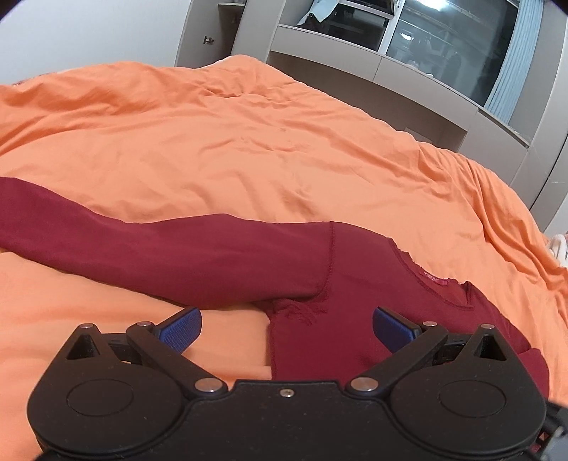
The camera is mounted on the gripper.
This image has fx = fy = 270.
Give a pixel on the dark red long-sleeved shirt, and its distance along the optical axis in millimeters. Don't guess: give "null" if it isn't shown. -> (358, 283), 305 millimetres
